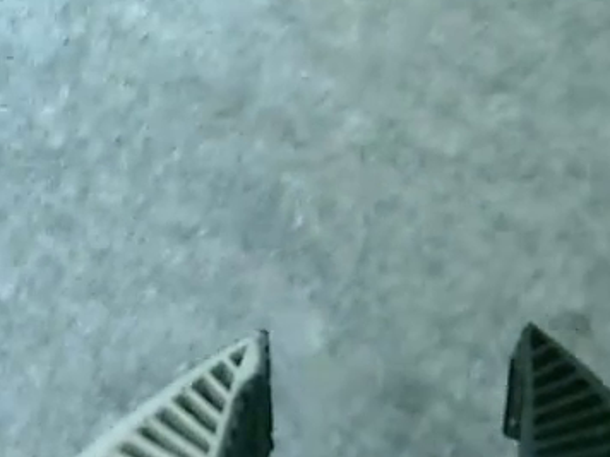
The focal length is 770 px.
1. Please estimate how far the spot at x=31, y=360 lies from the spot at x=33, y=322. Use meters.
About 0.009 m, straight-line.
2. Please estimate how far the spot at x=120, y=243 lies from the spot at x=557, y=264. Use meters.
About 0.109 m, straight-line.
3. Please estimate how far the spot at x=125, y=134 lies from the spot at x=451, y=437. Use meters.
About 0.114 m, straight-line.
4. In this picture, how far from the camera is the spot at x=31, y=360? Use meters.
That's 0.184 m.
